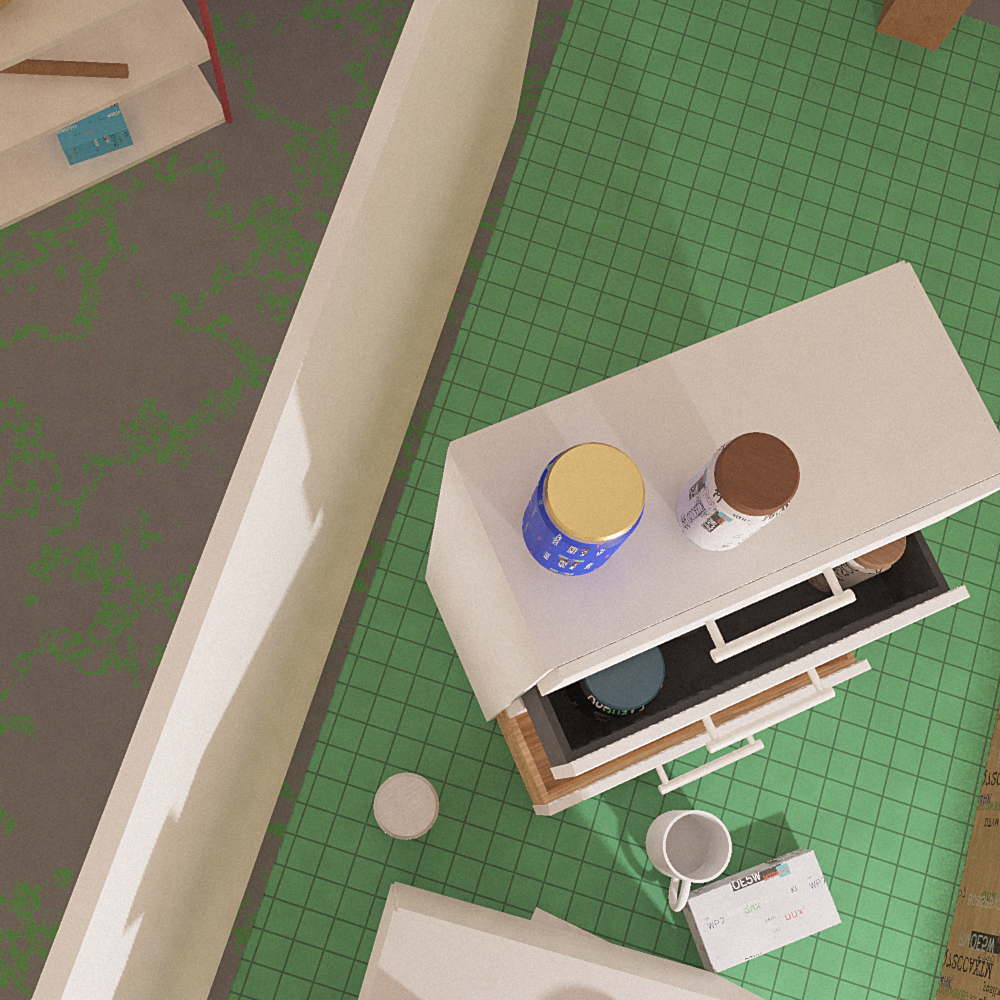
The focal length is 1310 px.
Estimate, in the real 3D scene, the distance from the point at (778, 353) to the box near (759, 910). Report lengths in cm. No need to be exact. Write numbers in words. seventy-six centimetres
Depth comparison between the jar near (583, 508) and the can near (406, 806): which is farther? the can
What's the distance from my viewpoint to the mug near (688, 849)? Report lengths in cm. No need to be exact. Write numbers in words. one hundred sixty centimetres
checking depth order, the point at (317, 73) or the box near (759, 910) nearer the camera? the box near (759, 910)
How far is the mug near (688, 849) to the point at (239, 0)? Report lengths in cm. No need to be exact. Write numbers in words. one hundred eighty-nine centimetres
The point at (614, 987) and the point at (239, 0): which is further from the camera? the point at (239, 0)
